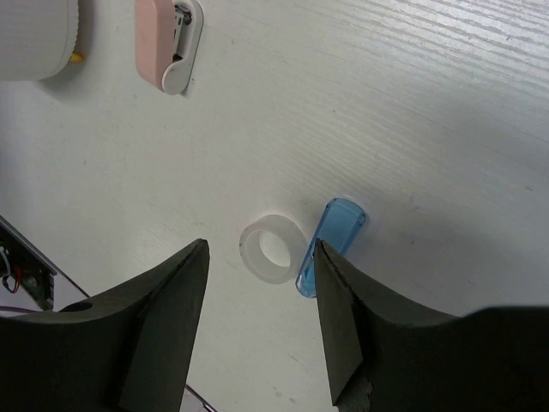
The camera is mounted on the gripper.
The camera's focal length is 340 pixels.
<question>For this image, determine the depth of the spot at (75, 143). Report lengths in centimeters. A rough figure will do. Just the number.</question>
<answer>37</answer>
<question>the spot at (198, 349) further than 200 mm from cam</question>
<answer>yes</answer>
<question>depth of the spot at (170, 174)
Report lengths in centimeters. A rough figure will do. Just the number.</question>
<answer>31</answer>
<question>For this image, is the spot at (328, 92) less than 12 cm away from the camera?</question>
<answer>no</answer>
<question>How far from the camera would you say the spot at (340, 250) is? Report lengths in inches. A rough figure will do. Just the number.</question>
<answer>9</answer>
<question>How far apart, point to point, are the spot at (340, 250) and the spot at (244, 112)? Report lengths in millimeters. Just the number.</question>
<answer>121</answer>
